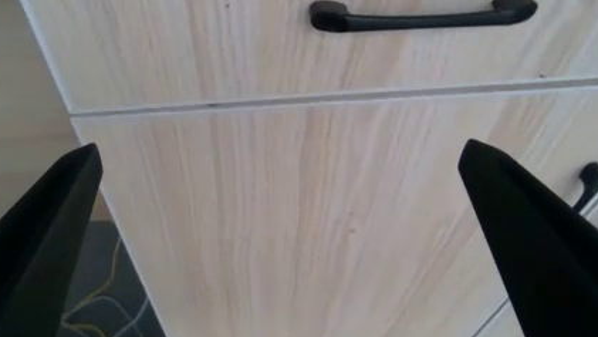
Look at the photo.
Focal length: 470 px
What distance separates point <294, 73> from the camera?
Approx. 315 mm.
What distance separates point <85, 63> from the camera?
Approx. 274 mm.
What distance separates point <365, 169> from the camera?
Approx. 417 mm.
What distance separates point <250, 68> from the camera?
Approx. 305 mm.
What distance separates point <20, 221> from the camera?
Approx. 80 mm.
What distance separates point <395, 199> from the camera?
Approx. 468 mm.
